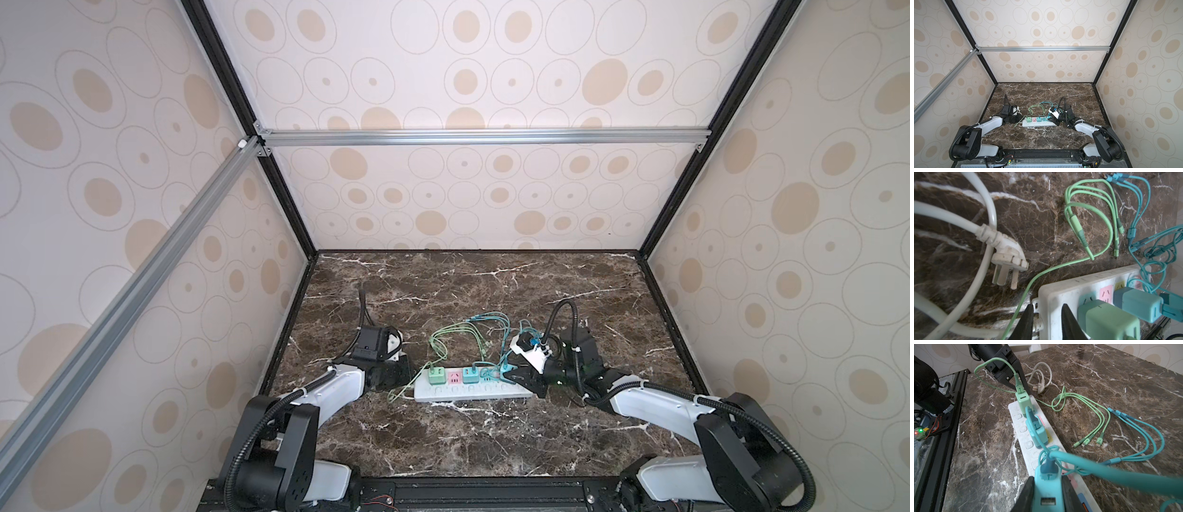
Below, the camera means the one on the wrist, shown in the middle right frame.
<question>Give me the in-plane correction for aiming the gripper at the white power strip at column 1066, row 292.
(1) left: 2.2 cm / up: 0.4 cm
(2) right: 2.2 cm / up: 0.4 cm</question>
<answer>(2) right: 2.2 cm / up: 0.4 cm</answer>
